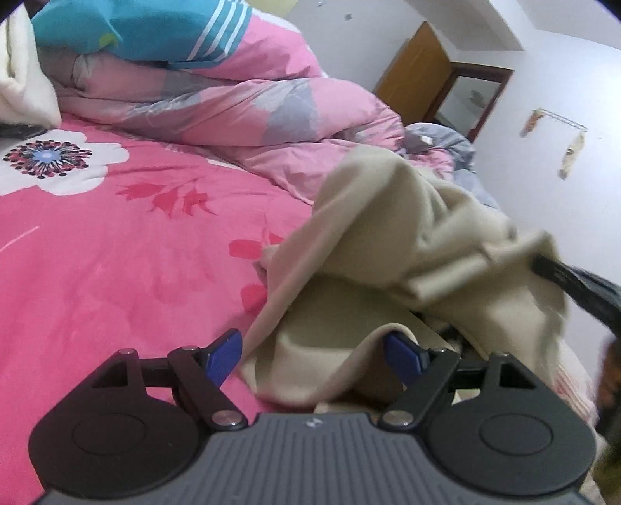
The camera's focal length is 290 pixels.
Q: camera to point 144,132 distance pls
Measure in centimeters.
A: 43.6 centimeters
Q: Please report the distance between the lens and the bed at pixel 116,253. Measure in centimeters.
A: 21.0 centimeters
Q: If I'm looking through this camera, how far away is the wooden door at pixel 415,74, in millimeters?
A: 2162 millimeters
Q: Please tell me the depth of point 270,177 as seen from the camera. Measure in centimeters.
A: 59.5 centimeters
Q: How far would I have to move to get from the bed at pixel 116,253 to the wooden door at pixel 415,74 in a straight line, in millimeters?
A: 2882 millimeters
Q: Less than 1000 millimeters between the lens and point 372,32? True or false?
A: false
